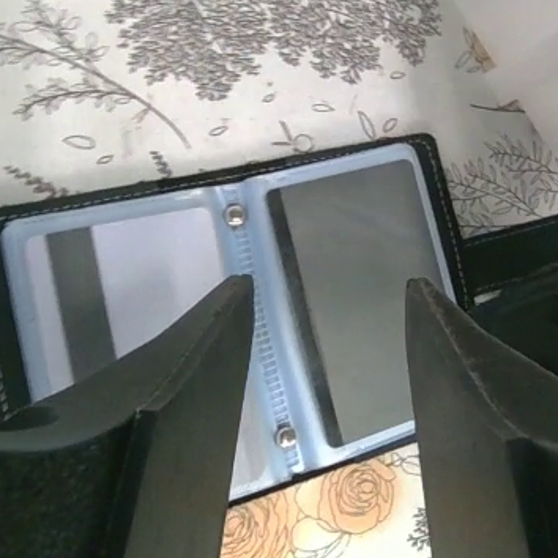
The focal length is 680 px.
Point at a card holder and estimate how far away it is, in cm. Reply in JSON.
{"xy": [330, 223], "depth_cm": 22.2}
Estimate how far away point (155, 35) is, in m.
0.22
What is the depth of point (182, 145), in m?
0.22
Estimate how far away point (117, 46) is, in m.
0.22
